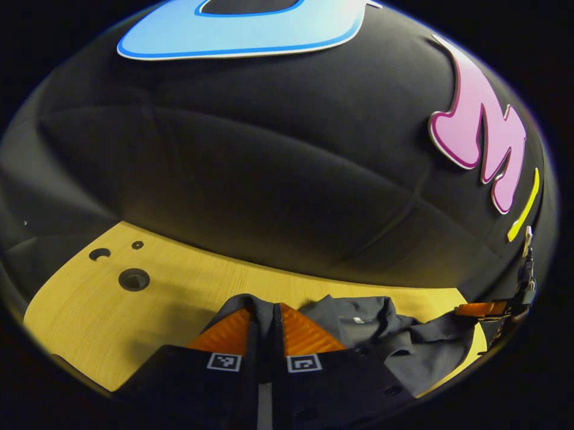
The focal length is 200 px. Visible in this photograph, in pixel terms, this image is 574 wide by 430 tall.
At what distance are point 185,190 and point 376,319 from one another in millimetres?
403

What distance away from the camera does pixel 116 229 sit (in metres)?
0.286

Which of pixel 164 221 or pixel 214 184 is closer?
pixel 214 184

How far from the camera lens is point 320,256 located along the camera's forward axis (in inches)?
11.66

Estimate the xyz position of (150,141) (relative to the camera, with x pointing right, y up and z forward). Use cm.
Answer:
(-14.9, 9.5, 15.8)

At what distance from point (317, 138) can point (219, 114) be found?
9.6cm

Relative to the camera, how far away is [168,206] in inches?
9.16

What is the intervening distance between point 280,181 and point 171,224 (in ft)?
0.648

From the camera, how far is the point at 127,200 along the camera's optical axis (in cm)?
22.5

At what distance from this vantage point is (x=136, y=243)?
0.284m

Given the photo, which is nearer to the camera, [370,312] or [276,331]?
[276,331]

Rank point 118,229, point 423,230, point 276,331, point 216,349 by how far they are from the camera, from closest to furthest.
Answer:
point 216,349
point 276,331
point 423,230
point 118,229

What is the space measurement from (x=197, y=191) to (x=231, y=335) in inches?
7.29

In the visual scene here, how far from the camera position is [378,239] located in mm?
253

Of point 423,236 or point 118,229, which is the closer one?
point 423,236

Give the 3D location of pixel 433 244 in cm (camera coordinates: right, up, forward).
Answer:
(25.9, -5.6, 26.0)

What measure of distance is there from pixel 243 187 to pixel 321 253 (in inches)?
6.64

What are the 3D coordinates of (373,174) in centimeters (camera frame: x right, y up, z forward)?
(9.3, 5.0, 18.6)

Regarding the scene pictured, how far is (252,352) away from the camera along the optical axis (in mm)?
67

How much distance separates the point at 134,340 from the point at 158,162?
0.261m

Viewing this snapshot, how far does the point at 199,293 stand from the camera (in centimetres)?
25.1

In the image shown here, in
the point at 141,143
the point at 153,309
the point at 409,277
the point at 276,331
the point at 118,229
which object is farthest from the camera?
the point at 409,277

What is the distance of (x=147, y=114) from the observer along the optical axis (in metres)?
0.135
